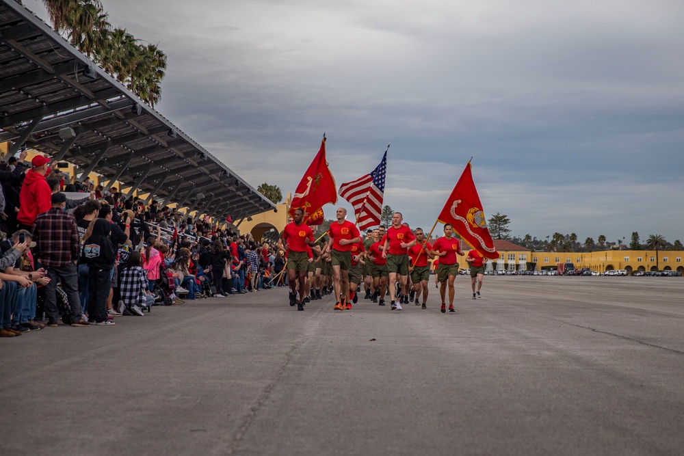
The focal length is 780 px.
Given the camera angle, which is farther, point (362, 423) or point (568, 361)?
point (568, 361)

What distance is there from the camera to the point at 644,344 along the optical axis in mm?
9531

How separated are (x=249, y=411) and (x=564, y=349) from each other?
16.1ft

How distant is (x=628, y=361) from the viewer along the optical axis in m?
7.90

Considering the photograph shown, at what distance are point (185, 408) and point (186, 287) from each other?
16.2m

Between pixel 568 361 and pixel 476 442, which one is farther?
pixel 568 361

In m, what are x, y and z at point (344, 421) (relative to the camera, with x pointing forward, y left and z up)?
(4.83, -0.01, -1.20)

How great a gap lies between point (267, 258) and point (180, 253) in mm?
12676

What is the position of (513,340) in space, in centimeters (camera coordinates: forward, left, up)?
(984, -216, -142)

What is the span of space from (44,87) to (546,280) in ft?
200

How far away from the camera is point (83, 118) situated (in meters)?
21.2

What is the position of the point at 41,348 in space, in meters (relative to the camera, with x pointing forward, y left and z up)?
(8.58, 3.30, -1.32)

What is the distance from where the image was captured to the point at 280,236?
1733 cm

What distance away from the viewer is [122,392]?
5742 mm

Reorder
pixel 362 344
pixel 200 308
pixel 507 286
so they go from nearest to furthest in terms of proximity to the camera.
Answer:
pixel 362 344 → pixel 200 308 → pixel 507 286

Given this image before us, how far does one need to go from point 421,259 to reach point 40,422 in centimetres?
1468

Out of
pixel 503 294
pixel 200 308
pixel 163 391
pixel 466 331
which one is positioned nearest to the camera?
pixel 163 391

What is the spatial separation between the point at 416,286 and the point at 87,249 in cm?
925

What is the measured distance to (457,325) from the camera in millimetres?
12406

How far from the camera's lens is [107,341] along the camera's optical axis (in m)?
9.41

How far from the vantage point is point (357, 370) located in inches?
276

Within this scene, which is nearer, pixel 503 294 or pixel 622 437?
pixel 622 437

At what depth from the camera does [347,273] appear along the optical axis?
16.9 metres
